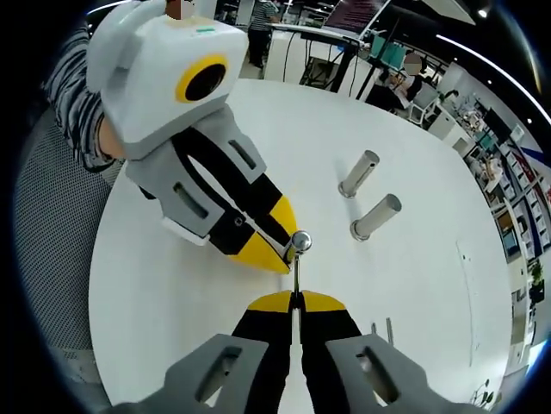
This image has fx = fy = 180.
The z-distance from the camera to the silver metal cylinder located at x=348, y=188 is 21 cm.
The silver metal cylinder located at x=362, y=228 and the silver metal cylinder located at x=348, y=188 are 6 cm apart.
